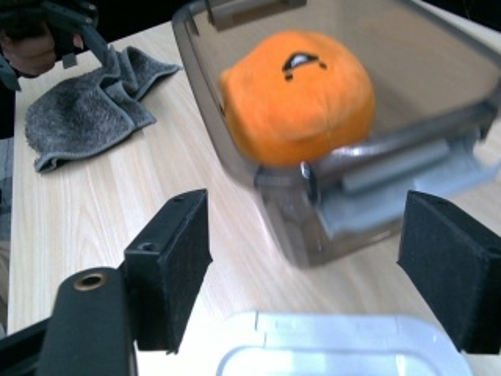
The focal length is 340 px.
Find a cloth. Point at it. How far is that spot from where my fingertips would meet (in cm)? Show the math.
Where the fingertips would meet: pixel (299, 208), depth ~ 11.2 cm
Cloth: pixel (85, 116), depth ~ 39.5 cm
Forward = object depth - fingertip depth = 39.5 - 11.2 = 28.3 cm
Right of the fingertips ~ -22.7 cm
Down from the fingertips ~ -9.0 cm
Distance = sqrt(forward**2 + right**2 + down**2) = sqrt(28.3**2 + (-22.7)**2 + (-9.0)**2) = 37.4 cm
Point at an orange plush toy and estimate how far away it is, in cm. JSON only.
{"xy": [296, 90], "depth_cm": 23.3}
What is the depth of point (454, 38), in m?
0.206
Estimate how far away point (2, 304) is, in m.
0.383
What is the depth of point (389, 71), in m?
0.282
